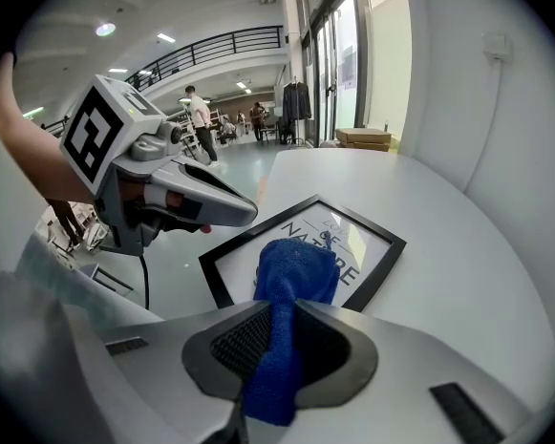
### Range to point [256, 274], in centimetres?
That's 14.4 centimetres.

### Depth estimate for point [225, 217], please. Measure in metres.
Looks like 0.135 metres.

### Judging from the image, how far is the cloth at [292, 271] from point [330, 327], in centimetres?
I get 5.5 centimetres.

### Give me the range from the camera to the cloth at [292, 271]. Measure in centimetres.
I'd say 11.3 centimetres.

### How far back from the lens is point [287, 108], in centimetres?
Depth: 260.6 centimetres.

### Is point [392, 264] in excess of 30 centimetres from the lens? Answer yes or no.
No.

